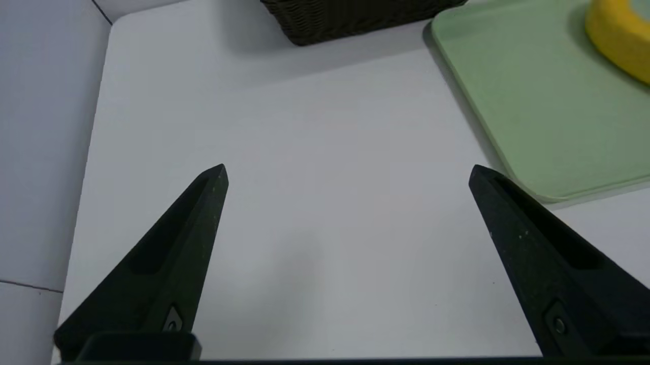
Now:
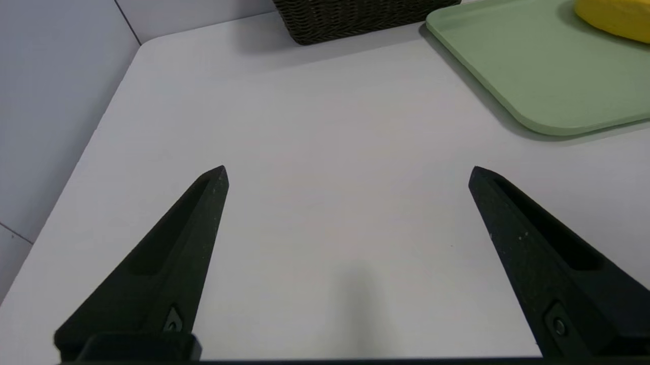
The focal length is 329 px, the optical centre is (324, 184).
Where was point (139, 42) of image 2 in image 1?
[109, 21]
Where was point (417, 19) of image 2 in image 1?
[422, 18]
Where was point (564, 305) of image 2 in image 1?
on the gripper
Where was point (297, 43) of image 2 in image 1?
[292, 43]
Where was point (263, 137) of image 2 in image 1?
[267, 178]
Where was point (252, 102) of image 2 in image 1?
[250, 128]
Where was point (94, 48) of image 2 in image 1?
[63, 49]
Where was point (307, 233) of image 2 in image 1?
[319, 298]
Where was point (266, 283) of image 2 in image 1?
[287, 348]
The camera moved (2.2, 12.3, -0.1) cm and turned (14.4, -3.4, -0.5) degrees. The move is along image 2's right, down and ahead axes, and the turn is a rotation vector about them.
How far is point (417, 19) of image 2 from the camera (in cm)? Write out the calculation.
In image 1: (422, 18)
Lens distortion: small
Without the rotation = (422, 18) rotated by (-14.4, 3.4, 0.5) degrees = (435, 111)
Disparity in y = 111 - 19 = 92 px
Pixels from centre = 111 - 184 = -73 px
Depth = (focal length · move down - pixels from centre · move ahead) / disparity = (329 · 12.3 - (-73) · (-0.1)) / 92 = (4046.7 - 7.3) / 92 = 4039.4 / 92 = 43.9 cm
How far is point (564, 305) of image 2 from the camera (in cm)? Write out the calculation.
In image 1: it moves with the camera, so can't triangulate
Depth by eye ≈ 7.5 cm
